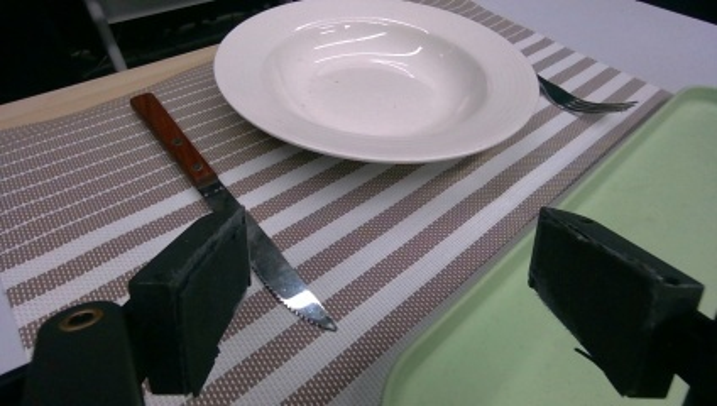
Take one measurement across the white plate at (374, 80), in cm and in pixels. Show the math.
Physical size ≈ 19.9 cm
Edges: (217, 81), (536, 81)
Size in the image = 536 - 217 = 319 px
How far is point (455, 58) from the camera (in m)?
0.273
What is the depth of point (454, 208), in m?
0.205
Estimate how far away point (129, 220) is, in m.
0.186
